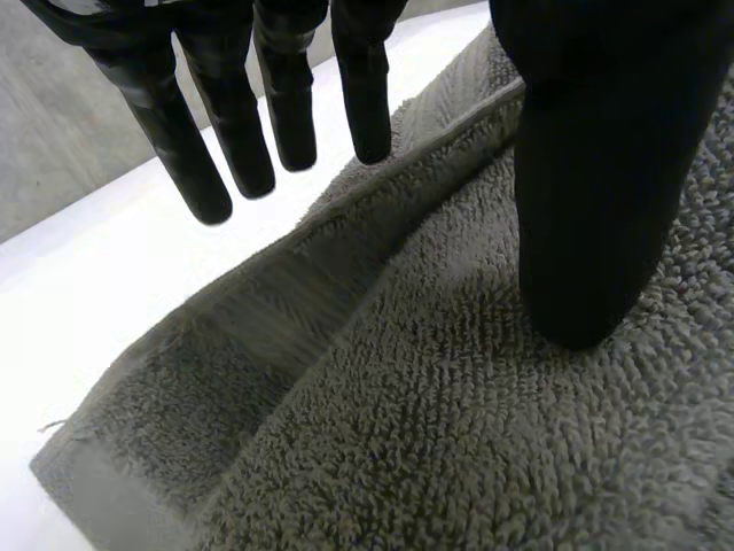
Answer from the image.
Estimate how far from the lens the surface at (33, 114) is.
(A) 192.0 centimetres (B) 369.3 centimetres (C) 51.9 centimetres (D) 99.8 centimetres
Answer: (C)
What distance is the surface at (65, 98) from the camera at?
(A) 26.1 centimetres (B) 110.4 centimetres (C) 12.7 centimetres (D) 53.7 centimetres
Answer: (D)
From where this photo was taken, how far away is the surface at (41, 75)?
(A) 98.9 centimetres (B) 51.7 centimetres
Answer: (B)
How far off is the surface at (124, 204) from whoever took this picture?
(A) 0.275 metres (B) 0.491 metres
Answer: (B)
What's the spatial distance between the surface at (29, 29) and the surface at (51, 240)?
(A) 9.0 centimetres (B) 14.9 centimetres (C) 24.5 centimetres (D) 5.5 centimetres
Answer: (C)
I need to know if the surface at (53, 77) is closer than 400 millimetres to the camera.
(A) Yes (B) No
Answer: (B)
